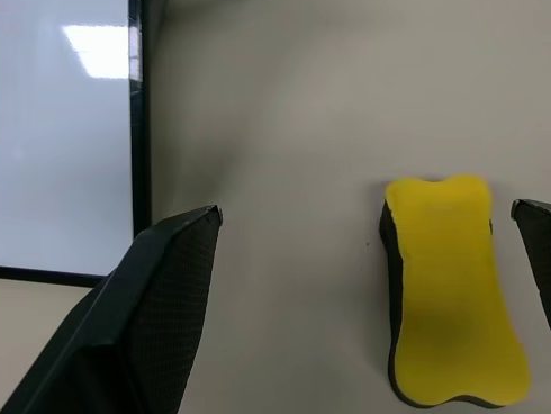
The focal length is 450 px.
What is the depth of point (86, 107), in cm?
13.9
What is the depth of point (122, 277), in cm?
6.6
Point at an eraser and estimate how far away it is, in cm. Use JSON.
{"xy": [450, 288], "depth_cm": 14.3}
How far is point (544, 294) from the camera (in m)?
0.09
